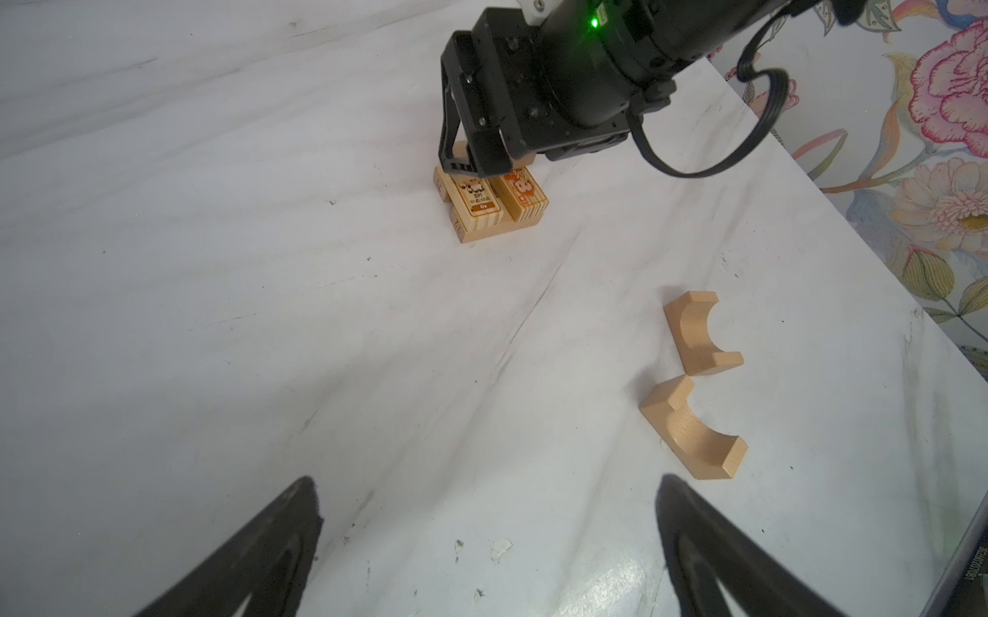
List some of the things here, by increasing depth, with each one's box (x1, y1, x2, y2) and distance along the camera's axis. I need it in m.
wooden arch block: [640, 375, 748, 480]; 0.239 m
wooden arch block: [664, 292, 744, 376]; 0.289 m

